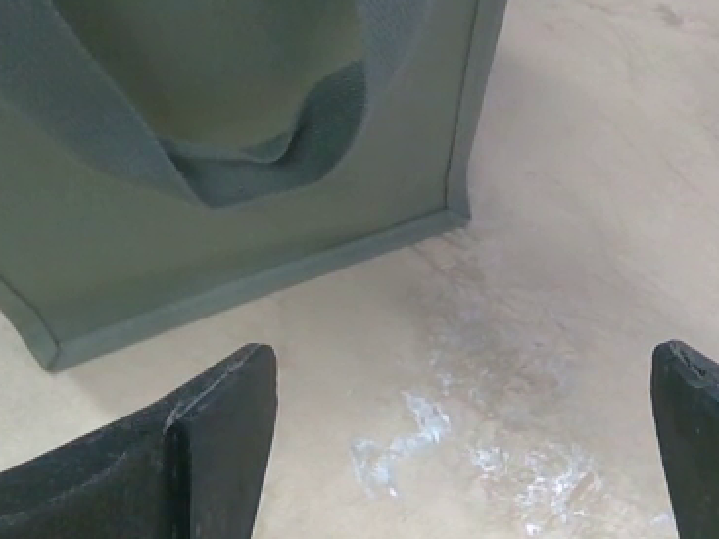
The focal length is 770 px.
Compute the distance along the gripper's forward axis from the finger tips to the bag near [163, 44]. (Unit: inches)
=> 5.1
Compute the lateral displacement of the bag near [163, 44] from the center of the fingertips. (Unit: inches) Positive means right.
=> -3.8
